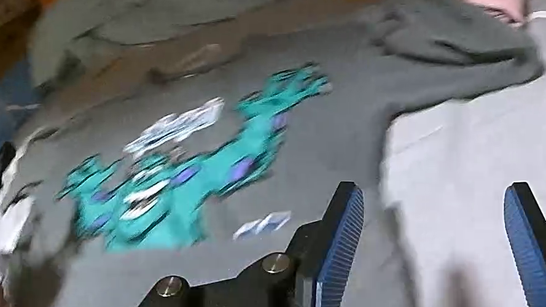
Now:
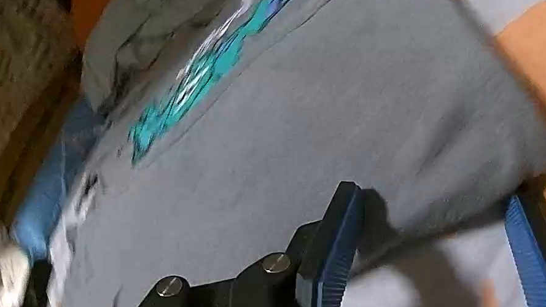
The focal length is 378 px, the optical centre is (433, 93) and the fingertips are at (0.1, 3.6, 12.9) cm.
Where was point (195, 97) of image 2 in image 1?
[150, 228]
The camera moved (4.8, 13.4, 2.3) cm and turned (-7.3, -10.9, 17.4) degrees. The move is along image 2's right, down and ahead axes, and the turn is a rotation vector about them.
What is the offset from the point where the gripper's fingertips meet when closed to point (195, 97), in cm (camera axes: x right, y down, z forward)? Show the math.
In image 1: (150, 228)
Lens distortion: too large to triangulate
Depth ≈ 26.3 cm
Right of the camera ≈ -19.3 cm
Down from the camera ≈ 0.4 cm
Offset = (right, down, depth) − fingertips = (-19.3, 0.4, 26.3) − (0.1, 3.6, 12.9) = (-19.4, -3.2, 13.4) cm
Between the fingers? no
